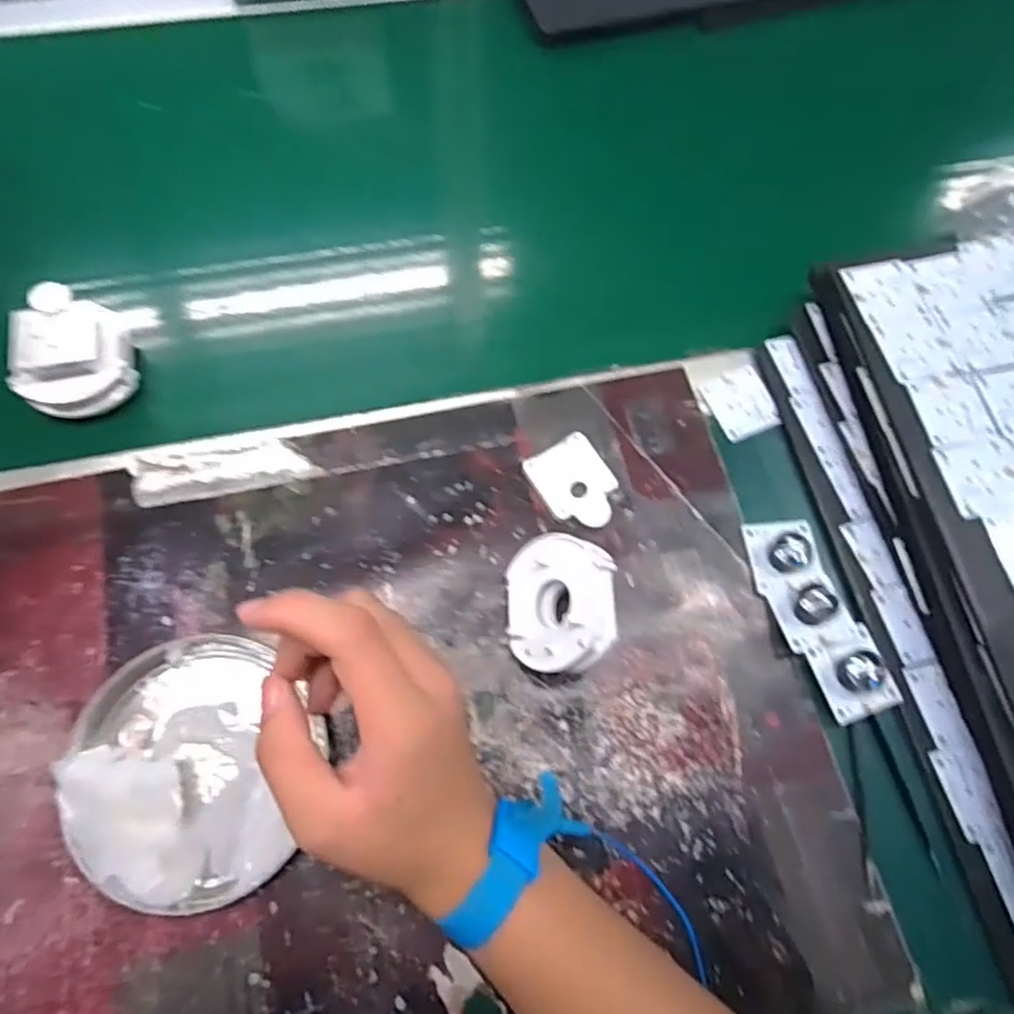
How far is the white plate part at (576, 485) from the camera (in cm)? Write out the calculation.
Edges: (550, 447), (605, 526)
True span ≈ 5.9 cm
Span in the image = sqrt((605 - 550)^2 + (526 - 447)^2) = 96 px
Focal length ≈ 660 px
Distance from the camera = focal length * true span / span in the image = 660 * 5.9 / 96 = 40.6 cm
